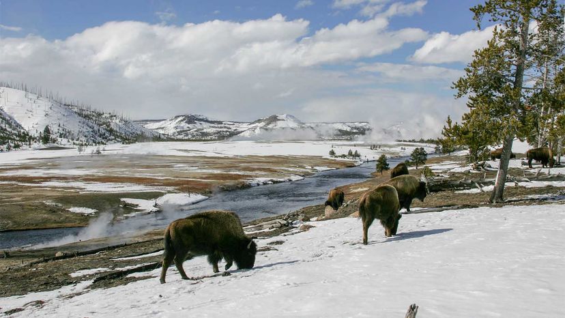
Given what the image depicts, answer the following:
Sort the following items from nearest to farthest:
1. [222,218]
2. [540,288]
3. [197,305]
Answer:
[540,288] → [197,305] → [222,218]

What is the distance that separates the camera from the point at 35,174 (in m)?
77.0

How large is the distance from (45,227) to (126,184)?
24998 millimetres

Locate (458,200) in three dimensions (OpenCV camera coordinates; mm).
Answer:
(10633, 2488, 21062)

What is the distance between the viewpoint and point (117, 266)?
15820 millimetres

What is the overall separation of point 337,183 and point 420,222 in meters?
50.3

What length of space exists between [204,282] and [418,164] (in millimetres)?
75714

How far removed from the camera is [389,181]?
17.0 m

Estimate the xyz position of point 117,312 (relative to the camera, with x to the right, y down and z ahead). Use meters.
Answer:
(-3.81, 3.56, 8.08)

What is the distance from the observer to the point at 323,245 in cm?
1376

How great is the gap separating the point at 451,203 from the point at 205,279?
609 inches

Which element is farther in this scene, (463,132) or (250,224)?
(250,224)

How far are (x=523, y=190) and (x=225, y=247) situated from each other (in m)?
19.0

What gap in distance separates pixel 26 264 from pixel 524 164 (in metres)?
40.2

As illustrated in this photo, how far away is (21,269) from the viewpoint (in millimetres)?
18328

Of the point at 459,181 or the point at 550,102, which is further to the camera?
the point at 459,181

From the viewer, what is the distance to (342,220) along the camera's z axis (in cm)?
1959

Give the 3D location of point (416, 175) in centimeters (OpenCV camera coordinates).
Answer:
(2072, 248, 5400)

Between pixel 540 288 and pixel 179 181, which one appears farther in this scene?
pixel 179 181

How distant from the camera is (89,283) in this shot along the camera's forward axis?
12.5 metres

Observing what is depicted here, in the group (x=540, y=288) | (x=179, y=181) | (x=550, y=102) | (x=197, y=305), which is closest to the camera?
(x=540, y=288)

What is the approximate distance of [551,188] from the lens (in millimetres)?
20906

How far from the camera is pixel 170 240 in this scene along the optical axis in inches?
416
